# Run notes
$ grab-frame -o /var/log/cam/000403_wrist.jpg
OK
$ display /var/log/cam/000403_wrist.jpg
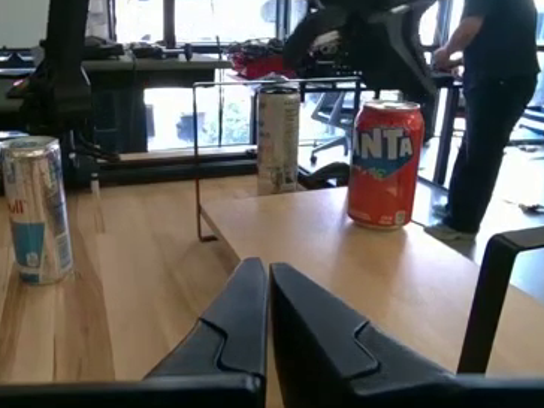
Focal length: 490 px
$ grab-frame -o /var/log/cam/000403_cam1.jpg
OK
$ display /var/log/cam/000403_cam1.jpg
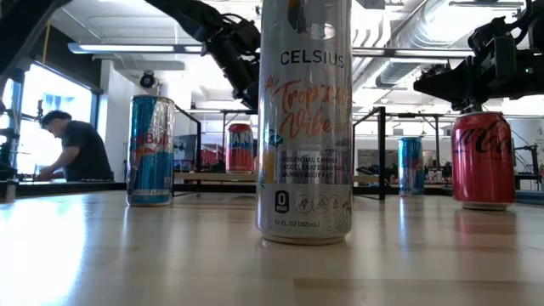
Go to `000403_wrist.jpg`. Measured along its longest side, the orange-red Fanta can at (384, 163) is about 0.124 m.
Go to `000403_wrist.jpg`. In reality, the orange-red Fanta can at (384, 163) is 0.063 m wide.
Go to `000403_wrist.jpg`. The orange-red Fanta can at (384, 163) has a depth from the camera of 0.467 m.
